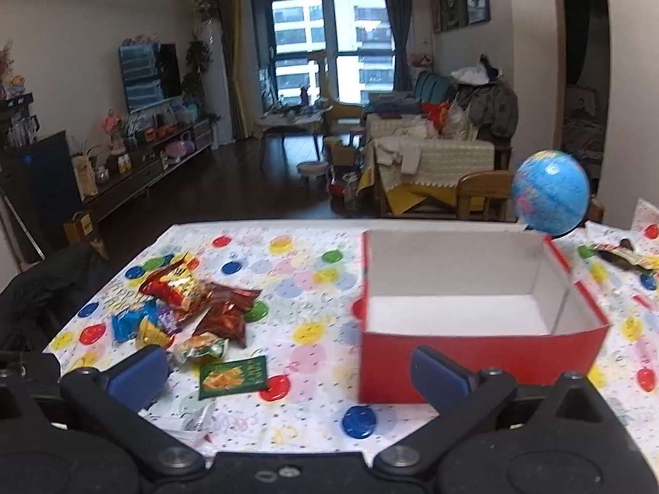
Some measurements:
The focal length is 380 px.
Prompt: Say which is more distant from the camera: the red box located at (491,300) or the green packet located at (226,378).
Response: the red box

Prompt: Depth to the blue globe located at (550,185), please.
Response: 45.9 centimetres

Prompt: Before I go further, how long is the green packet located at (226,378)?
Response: 8.2 centimetres

